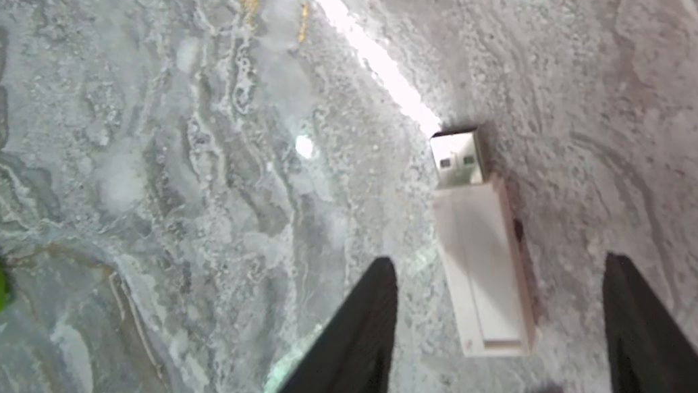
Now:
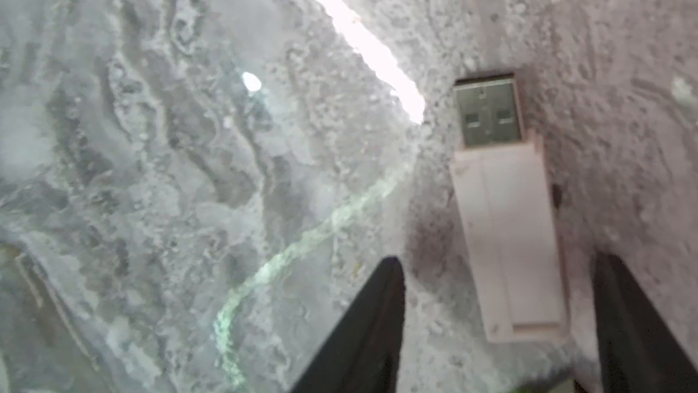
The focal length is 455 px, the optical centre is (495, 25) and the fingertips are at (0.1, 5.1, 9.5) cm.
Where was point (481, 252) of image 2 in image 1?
[455, 274]
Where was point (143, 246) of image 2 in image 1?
[202, 268]
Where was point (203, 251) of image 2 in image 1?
[247, 273]
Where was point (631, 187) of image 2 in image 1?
[578, 223]
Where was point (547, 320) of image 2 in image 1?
[511, 338]
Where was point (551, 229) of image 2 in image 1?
[511, 256]
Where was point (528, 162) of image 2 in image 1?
[489, 198]
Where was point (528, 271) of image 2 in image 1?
[494, 291]
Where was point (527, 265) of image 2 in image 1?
[492, 286]
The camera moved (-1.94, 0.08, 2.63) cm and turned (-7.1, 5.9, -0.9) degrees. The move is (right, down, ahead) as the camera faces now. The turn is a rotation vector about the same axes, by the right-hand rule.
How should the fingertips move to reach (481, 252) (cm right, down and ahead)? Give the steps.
In image 1: (455, 274)
Lens distortion: small
With the camera's turn undone = (455, 274) rotated by (7.1, -5.9, 0.9) degrees = (407, 207)
Disparity in x = 407 − 481 = -74 px
Pixels from centre = 407 − 495 = -88 px
Depth = (focal length × move right − pixels from centre × move ahead) ÷ disparity = (455 × (-1.94) − (-88) × 2.63) ÷ (-74) = (-882.7 − (-231.44)) ÷ (-74) = -651.26 ÷ (-74) = 8.8 cm
Right of the camera ≈ -0.3 cm
Down from the camera ≈ 4.1 cm
From the fingertips = (right, down, depth) − fingertips = (-0.3, 4.1, 8.8) − (0.1, 5.1, 9.5) = (-0.4, -1.0, -0.7) cm
Between the fingers? maybe
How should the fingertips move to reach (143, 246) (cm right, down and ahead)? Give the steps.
In image 1: (202, 268)
Lens distortion: small, but non-square pixels can throw off triangulation
Depth ≈ 10.9 cm
Right of the camera ≈ -8.5 cm
Down from the camera ≈ 5.0 cm
From the fingertips = (right, down, depth) − fingertips = (-8.5, 5.0, 10.9) − (0.1, 5.1, 9.5) = (-8.6, -0.1, 1.4) cm
Between the fingers? no
